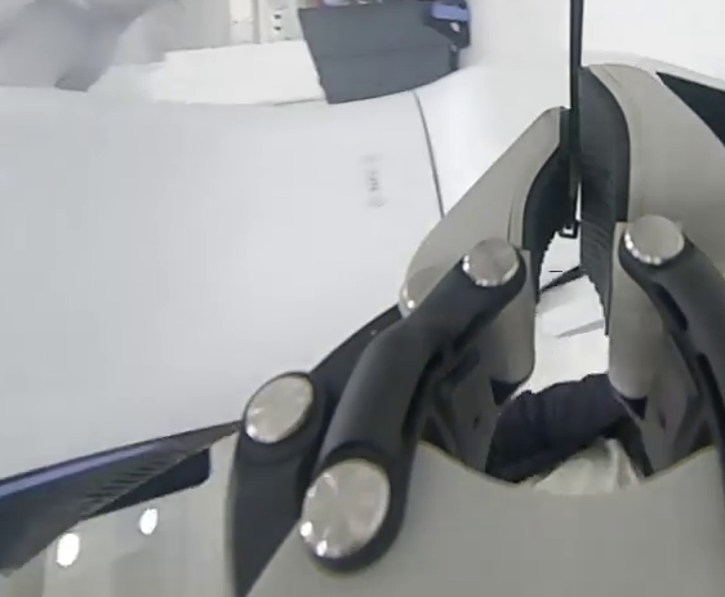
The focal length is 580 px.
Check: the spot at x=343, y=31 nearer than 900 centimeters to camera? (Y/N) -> Y
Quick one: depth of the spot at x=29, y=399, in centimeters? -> 40.9 centimeters
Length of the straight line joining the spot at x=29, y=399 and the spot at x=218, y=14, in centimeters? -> 746.4 centimeters
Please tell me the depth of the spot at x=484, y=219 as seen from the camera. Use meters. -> 0.098 meters
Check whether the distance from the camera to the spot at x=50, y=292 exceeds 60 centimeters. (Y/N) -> N
